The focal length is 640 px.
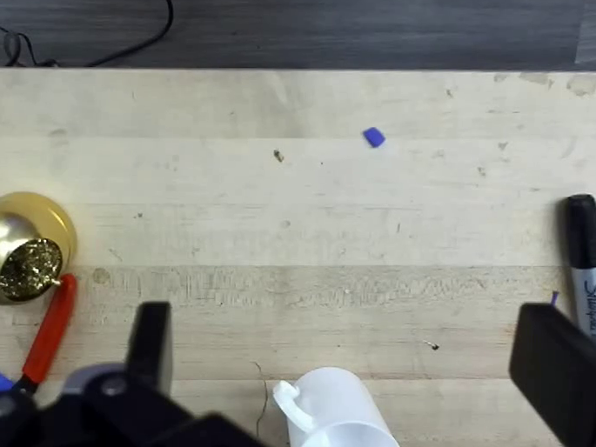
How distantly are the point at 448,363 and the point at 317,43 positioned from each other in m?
1.02

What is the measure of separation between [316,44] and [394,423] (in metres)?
1.03

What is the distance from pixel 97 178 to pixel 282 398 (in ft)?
0.64

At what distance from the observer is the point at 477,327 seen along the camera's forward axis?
49.8 centimetres

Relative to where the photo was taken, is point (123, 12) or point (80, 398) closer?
point (80, 398)

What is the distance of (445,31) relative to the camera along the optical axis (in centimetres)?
141.9

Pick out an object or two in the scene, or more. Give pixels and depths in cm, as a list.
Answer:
- marker (591, 282): 47.8 cm

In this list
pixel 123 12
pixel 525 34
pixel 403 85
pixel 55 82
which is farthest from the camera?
pixel 525 34

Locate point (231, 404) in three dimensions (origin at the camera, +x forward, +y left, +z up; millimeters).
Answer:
(489, 52, -142)

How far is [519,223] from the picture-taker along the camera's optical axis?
48.1 centimetres

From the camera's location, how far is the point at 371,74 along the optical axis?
44.0cm

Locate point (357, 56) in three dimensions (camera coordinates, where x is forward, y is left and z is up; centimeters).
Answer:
(141.2, -12.3, 35.7)

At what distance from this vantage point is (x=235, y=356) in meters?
0.48

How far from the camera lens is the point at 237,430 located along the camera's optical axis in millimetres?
93

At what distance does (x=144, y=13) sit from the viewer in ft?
4.34

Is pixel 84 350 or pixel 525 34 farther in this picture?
pixel 525 34

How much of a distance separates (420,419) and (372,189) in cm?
19.3

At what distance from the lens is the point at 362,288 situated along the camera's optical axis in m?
0.48
